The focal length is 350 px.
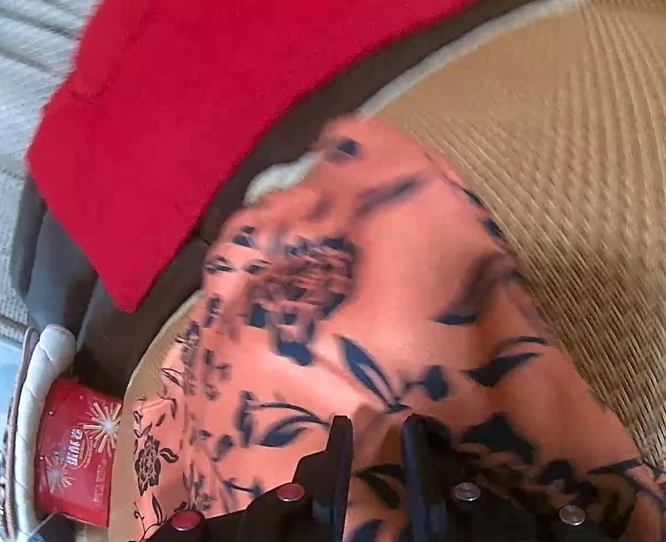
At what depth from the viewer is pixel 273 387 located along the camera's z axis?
143 mm

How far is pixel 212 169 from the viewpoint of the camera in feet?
1.244

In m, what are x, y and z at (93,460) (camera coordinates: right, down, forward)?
(-0.533, 0.366, 0.532)

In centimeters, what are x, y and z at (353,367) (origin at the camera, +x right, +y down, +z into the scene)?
(0.7, 3.4, 11.8)

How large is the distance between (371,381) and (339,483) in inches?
1.61

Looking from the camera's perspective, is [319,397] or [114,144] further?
[114,144]

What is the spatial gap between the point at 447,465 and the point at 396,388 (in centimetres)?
3.3

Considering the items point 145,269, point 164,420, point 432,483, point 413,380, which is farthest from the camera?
point 145,269

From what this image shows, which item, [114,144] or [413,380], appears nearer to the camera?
[413,380]

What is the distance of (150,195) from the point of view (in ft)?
1.306

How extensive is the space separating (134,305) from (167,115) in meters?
0.318

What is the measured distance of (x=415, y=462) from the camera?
0.079m

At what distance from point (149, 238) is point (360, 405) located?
43.0 centimetres

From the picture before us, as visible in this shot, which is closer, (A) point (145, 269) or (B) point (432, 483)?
(B) point (432, 483)

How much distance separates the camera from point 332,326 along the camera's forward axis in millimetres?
132

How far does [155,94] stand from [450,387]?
42.3 cm

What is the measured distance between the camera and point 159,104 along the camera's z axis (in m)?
0.337

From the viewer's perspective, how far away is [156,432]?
316mm

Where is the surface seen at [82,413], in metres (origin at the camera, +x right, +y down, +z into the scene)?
(-0.574, 0.279, 0.579)

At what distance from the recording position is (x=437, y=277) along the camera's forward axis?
0.106 m

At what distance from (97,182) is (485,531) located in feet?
1.787

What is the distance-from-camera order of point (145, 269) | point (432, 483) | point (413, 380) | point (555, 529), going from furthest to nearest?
point (145, 269), point (413, 380), point (432, 483), point (555, 529)

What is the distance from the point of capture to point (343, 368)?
0.121 m
